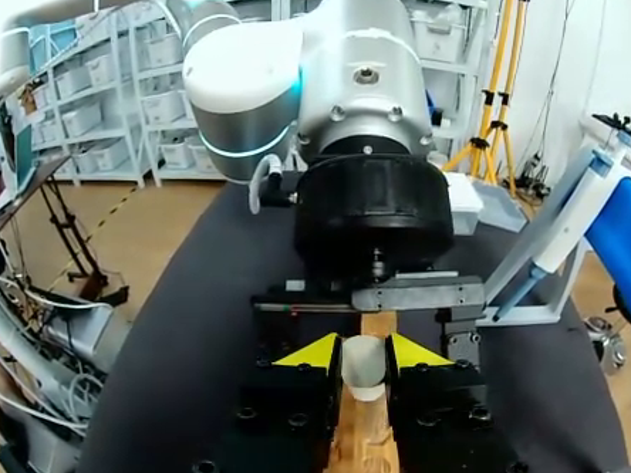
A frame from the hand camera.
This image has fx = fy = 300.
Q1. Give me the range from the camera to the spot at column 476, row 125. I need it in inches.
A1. Close to 61.1 in.

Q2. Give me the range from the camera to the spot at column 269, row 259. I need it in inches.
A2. Close to 19.2 in.

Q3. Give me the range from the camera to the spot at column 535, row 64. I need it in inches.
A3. Close to 61.1 in.

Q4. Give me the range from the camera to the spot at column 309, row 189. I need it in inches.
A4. Close to 4.5 in.

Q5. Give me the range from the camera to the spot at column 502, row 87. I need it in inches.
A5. Close to 65.9 in.

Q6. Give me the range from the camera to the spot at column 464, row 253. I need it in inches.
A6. Close to 18.4 in.

